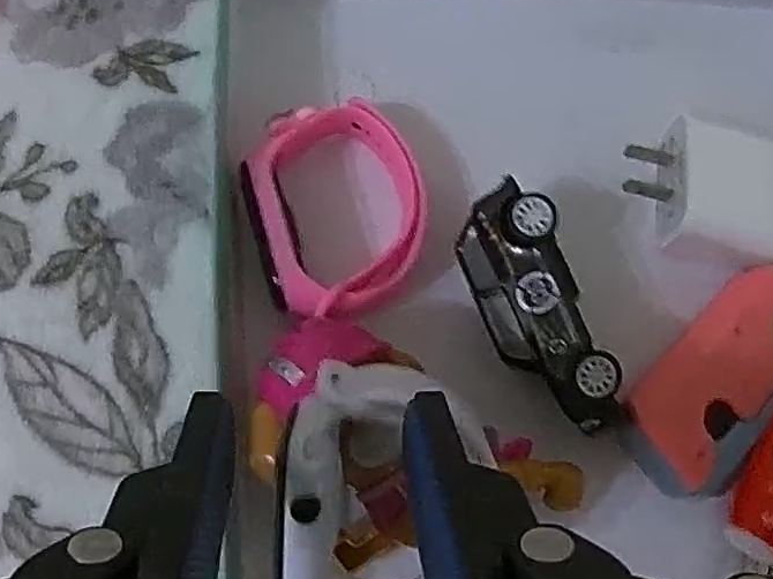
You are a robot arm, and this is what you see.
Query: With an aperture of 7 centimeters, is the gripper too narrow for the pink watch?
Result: No
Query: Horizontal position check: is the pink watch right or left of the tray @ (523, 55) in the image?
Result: Left
